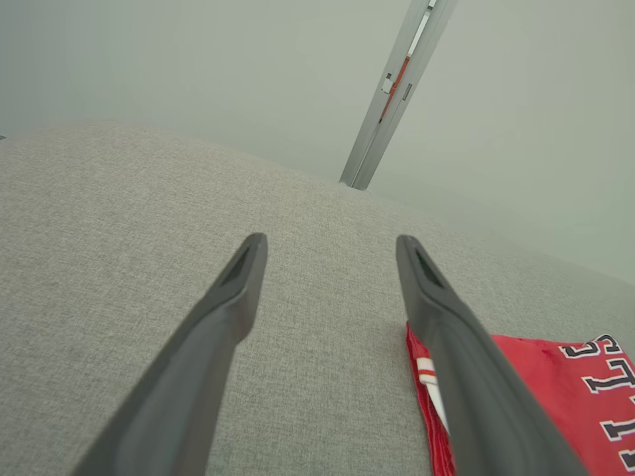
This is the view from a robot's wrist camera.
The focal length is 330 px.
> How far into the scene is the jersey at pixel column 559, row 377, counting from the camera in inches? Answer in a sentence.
The distance between the lens and the jersey at pixel column 559, row 377 is 9.3 inches.
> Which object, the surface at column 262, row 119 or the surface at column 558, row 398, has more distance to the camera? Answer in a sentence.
Of the surface at column 262, row 119 and the surface at column 558, row 398, the one farther from the camera is the surface at column 262, row 119.
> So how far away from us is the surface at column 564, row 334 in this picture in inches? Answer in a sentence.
From the lens, the surface at column 564, row 334 is about 12.9 inches away.
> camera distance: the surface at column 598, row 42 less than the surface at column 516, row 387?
no
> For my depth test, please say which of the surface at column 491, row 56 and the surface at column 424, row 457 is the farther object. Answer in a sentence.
Of the surface at column 491, row 56 and the surface at column 424, row 457, the camera is farther from the surface at column 491, row 56.
